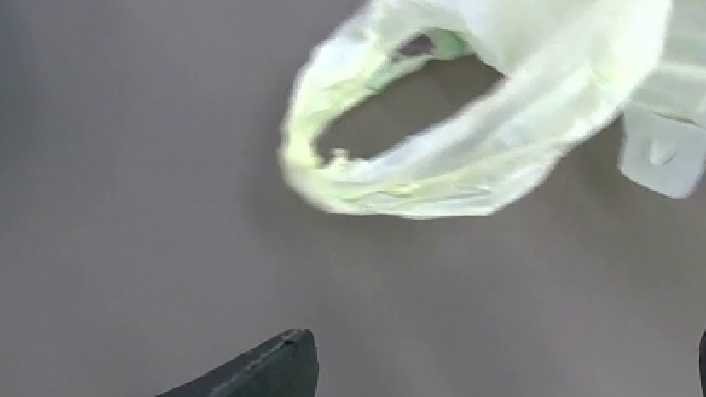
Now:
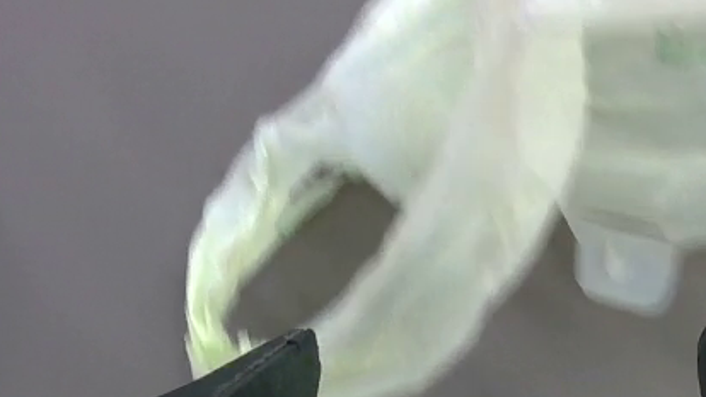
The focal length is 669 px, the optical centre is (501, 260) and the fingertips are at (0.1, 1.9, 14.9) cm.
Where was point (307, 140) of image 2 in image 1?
[422, 8]
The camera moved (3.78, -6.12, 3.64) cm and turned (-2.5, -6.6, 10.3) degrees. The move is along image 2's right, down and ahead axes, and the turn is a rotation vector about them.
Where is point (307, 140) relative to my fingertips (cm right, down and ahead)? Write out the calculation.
In image 1: (422, 8)
Lens distortion: small
With the camera's turn undone = (422, 8) rotated by (2.5, 6.6, -10.3) degrees = (452, -11)
Parallax in y = -11 − 140 = -151 px
Pixels from centre = -11 − 260 = -271 px
Depth = (focal length × move down − pixels from centre × move ahead) ÷ parallax = (669 × (-6.12) − (-271) × 3.64) ÷ (-151) = (-4094.28 − (-986.44)) ÷ (-151) = -3107.84 ÷ (-151) = 20.6 cm
Right of the camera = (x − centre x) × depth ÷ focal length = (307 − 501) × 20.6 ÷ 669 = -6.0 cm
Down from the camera = (y − centre y) × depth ÷ focal length = (140 − 260) × 20.6 ÷ 669 = -3.7 cm
From the fingertips = (right, down, depth) − fingertips = (-6.0, -3.7, 20.6) − (0.1, 1.9, 14.9) = (-6.1, -5.6, 5.7) cm
Between the fingers? no
